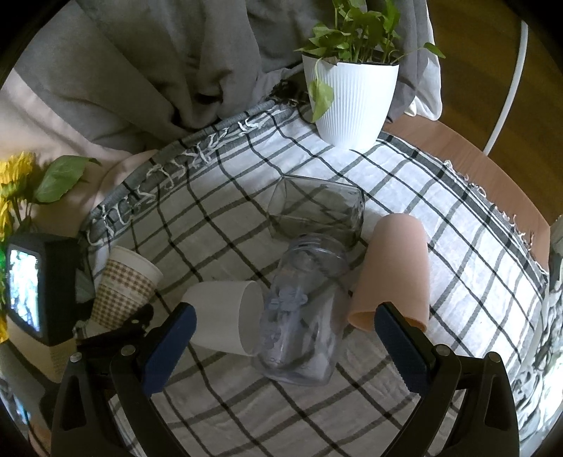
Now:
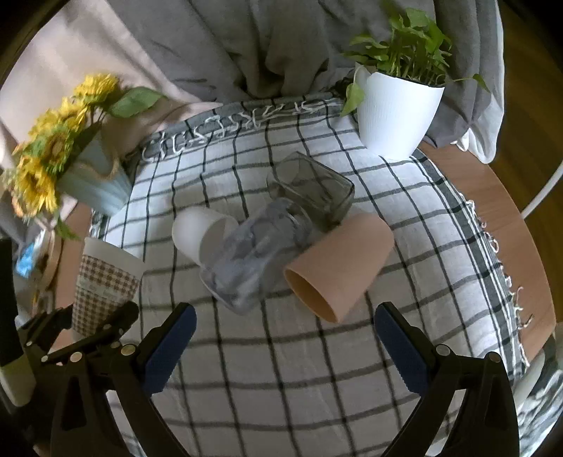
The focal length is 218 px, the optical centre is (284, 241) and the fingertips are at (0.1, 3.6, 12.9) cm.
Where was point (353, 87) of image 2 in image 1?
[318, 84]
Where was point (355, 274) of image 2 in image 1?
[420, 278]
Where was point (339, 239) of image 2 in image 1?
[386, 252]
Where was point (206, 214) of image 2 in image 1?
[224, 292]
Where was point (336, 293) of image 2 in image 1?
[416, 306]
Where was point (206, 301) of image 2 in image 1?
[262, 384]
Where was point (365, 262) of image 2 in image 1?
[421, 262]
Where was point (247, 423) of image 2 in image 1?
out of view
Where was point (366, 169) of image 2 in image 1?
[347, 167]
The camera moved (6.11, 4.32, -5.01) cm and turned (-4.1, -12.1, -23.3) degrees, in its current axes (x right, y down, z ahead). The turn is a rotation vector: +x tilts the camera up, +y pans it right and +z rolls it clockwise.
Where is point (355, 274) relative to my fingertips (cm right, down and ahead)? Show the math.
Match in image 1: (420, 278)
Lens distortion: too large to triangulate
Depth by eye ≈ 17.9 cm
Right of the camera ≈ 6.1 cm
Down from the camera ≈ 2.9 cm
From the fingertips = (right, down, depth) - fingertips = (6.1, 2.9, 17.9) - (0.1, 3.6, 12.9) = (6.0, -0.7, 5.0) cm
Between the fingers? no
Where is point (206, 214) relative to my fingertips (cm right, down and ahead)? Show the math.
Match in image 1: (224, 292)
Lens distortion: small
With the camera's turn undone = (224, 292) rotated by (4.1, 12.1, 23.3) degrees = (259, 257)
Parallax in x = 259 - 206 = 53 px
Pixels from centre = 259 - 284 = -25 px
Depth = (focal length · move right - pixels from centre · move ahead) / parallax = (218 · 6.11 - (-25) · (-5.01)) / 53 = (1331.98 - 125.25) / 53 = 1206.73 / 53 = 22.8 cm
Right of the camera ≈ -8.7 cm
Down from the camera ≈ -2.9 cm
From the fingertips = (right, down, depth) - fingertips = (-8.7, -2.9, 22.8) - (0.1, 3.6, 12.9) = (-8.8, -6.5, 9.9) cm
Between the fingers? no
